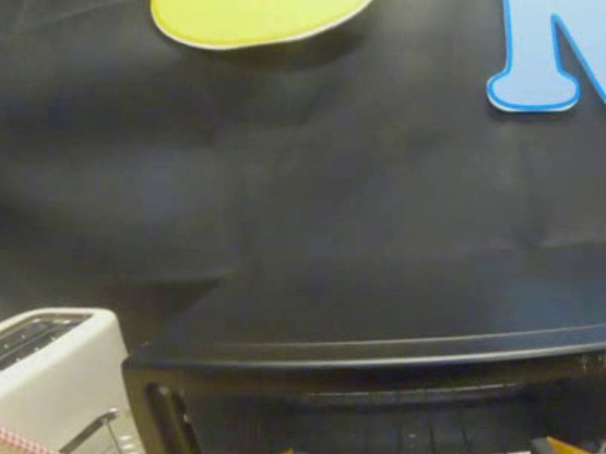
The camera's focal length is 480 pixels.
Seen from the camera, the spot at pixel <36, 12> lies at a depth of 0.550 m.
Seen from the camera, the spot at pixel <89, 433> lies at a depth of 0.314 m.
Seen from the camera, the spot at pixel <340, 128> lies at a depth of 0.490 m.
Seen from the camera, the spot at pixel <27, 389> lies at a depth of 0.269 m.
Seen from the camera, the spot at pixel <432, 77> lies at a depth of 0.476 m.
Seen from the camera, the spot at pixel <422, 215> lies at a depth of 0.488 m.
